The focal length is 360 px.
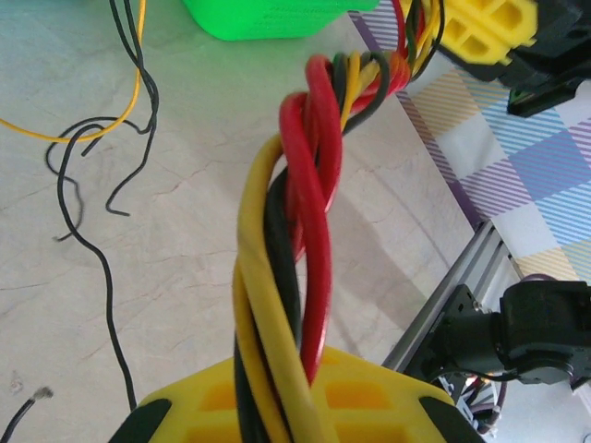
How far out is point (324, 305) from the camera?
0.060 metres

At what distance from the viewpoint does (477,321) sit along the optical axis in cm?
38.1

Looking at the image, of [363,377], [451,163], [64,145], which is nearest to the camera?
[363,377]

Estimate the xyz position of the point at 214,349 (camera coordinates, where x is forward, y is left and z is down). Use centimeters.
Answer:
(25.8, 5.4, 9.0)

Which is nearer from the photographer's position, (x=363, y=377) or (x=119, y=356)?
(x=363, y=377)

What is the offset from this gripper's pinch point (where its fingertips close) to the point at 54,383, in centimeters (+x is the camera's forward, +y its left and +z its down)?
(10.4, 13.0, 5.3)

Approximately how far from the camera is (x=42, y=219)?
0.221m

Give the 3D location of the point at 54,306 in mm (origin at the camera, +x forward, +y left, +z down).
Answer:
(209, 137, 49)

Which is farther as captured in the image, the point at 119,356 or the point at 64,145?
the point at 64,145

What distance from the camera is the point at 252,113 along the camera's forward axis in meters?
0.370

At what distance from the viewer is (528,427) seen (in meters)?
0.481

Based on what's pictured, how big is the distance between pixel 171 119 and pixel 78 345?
18.8 cm

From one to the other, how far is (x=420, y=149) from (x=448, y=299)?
246 mm

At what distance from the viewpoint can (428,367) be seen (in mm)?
384

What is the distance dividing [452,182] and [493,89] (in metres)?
0.170

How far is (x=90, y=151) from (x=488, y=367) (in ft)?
1.341

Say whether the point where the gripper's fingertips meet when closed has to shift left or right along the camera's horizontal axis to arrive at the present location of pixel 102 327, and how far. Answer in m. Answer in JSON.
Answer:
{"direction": "left", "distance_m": 0.116}

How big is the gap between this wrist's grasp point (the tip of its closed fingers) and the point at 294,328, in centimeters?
4.0

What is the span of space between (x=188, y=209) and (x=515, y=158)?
0.555 meters

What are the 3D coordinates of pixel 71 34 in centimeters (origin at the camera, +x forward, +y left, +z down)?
(27.7, 16.9, -14.5)

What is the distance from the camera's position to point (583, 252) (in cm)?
58.4

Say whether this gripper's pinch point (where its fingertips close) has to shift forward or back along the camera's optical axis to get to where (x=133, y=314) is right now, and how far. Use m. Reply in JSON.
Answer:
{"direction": "forward", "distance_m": 0.141}

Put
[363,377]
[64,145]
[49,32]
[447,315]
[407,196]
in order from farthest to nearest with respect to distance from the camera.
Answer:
[407,196] > [447,315] > [49,32] > [64,145] > [363,377]

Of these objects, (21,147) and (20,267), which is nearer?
(20,267)

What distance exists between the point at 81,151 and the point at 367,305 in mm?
289

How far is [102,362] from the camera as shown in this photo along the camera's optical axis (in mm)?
214

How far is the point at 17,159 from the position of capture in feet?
0.735
